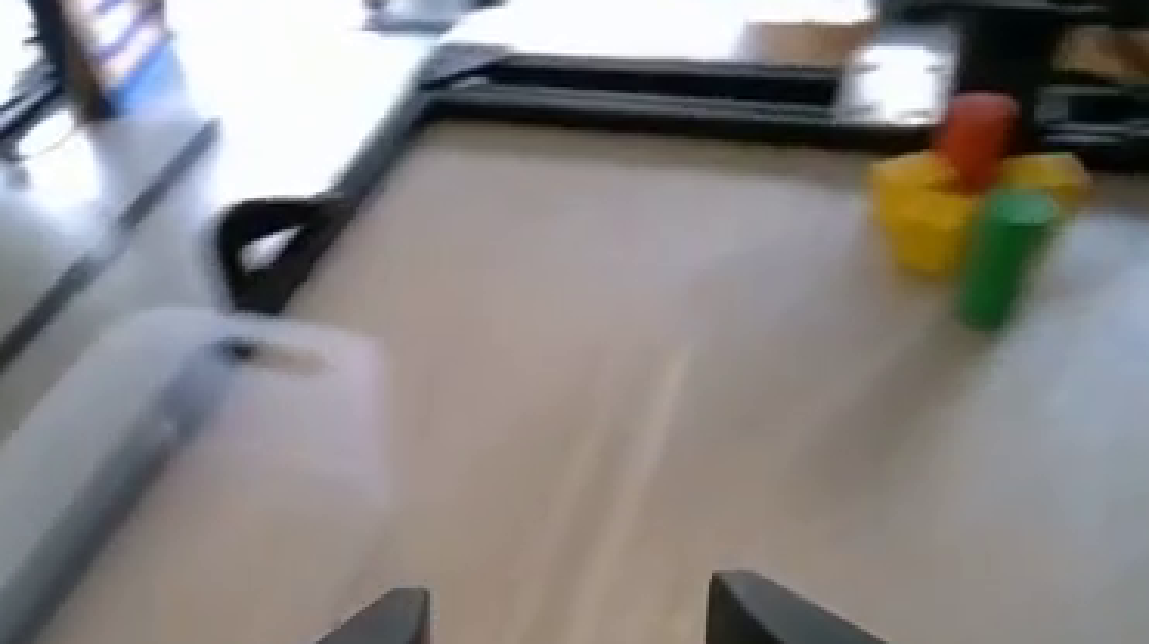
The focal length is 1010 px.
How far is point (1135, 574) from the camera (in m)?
0.388
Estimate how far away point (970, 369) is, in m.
0.475
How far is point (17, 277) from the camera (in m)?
2.210
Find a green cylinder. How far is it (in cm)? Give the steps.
Location: (1020, 212)
Edges: (966, 324), (1028, 193)
Span in pixels = √((1028 - 966)² + (324 - 193)²) = 145 px
Physical span ≈ 6.5 cm
Distance from the camera = focal length · physical span / span in pixels = 1010 · 6.5 / 145 = 45.3 cm
